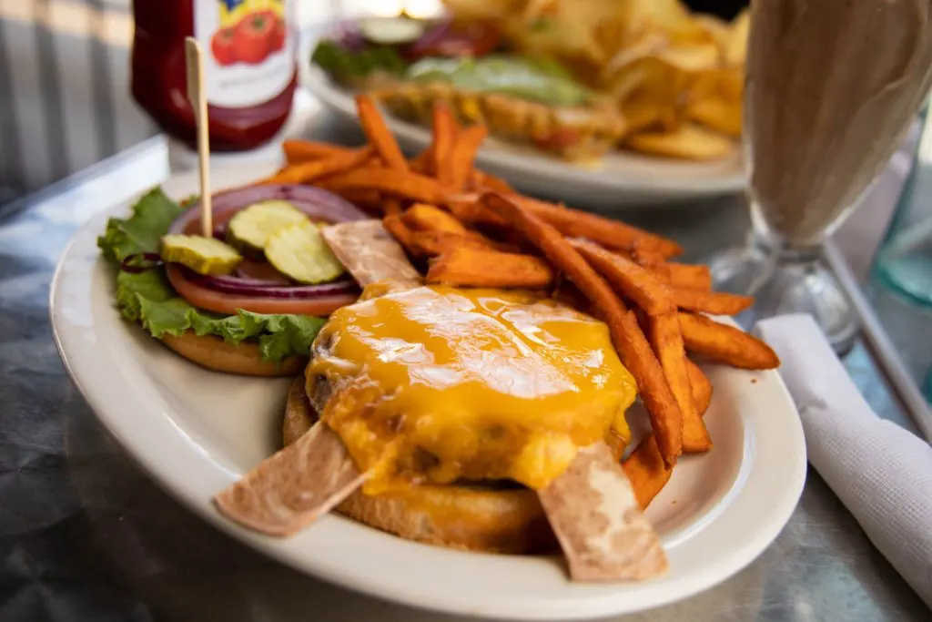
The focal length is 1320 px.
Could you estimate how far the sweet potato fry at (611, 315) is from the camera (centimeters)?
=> 42.9
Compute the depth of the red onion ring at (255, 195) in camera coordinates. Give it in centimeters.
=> 49.2
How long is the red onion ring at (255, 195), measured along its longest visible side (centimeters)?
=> 7.3
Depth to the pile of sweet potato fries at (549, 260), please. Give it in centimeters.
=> 45.0
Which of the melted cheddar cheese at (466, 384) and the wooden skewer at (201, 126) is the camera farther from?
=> wooden skewer
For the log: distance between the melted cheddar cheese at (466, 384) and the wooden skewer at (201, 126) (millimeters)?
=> 147
